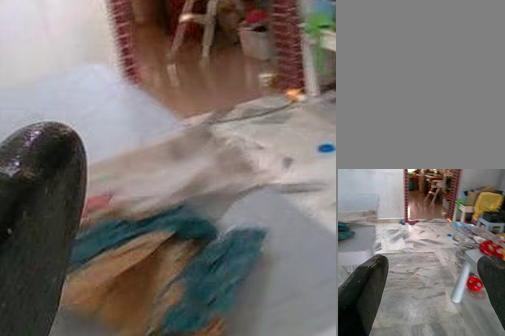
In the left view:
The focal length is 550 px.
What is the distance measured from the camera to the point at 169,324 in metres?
0.315

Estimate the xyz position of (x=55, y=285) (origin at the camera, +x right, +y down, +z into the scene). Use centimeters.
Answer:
(-1.8, 1.9, 9.3)

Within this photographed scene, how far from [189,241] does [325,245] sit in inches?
3.88

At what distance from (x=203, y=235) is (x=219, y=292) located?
0.201 feet

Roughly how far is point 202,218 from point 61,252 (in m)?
0.297

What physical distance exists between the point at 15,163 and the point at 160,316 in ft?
0.836

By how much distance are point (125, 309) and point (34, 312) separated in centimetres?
26.5

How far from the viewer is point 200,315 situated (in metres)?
0.314

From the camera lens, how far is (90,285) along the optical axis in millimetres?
341

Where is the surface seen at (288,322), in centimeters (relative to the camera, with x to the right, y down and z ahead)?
(7.1, 9.0, 32.4)

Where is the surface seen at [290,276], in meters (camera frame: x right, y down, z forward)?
(0.082, 0.071, 0.363)

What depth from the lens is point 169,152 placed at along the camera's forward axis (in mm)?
558

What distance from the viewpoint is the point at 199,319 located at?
0.312m

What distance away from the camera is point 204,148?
0.552m

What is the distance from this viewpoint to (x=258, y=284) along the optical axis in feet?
1.188

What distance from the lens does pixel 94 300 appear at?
34.1cm

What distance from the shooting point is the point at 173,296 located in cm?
33.2

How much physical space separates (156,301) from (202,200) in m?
0.140
